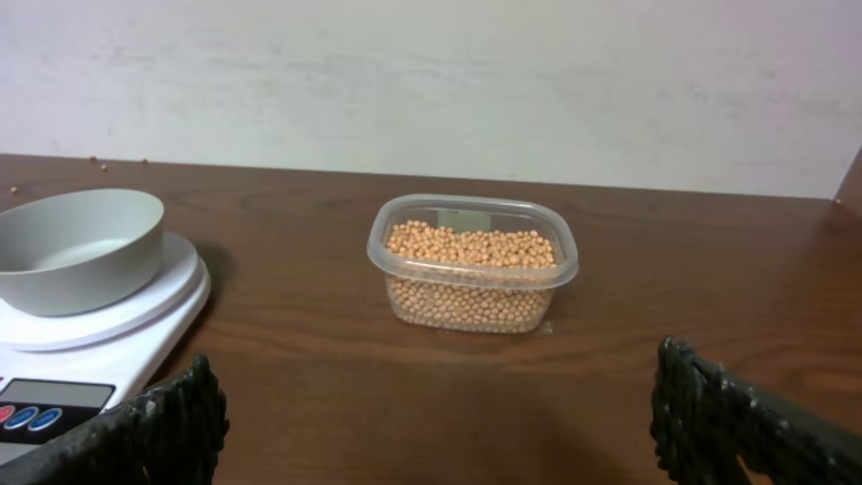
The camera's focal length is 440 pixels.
Q: Determine how far the end effector tips are from the scale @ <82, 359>. Measure in cm.
A: 29.7 centimeters
Q: How far would the fingers have to move in a straight line to touch the bowl @ <82, 236> in cm?
A: 38.2 centimeters
